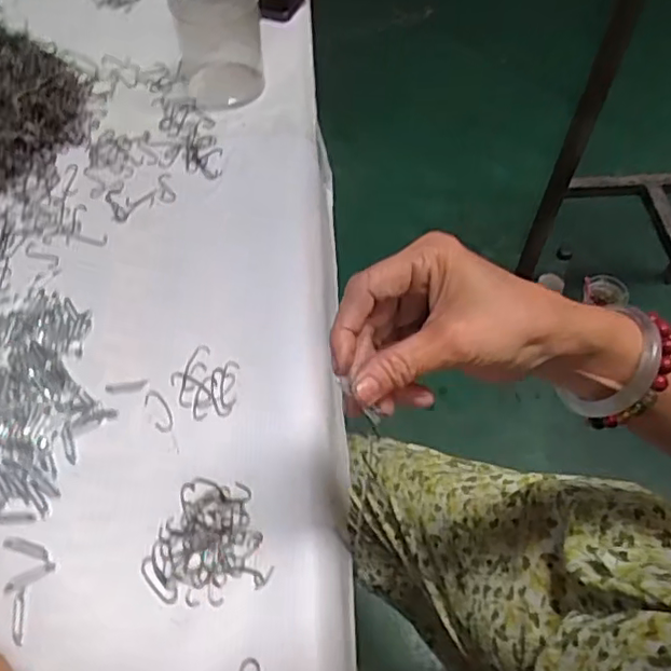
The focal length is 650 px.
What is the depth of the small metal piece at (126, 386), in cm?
50.6
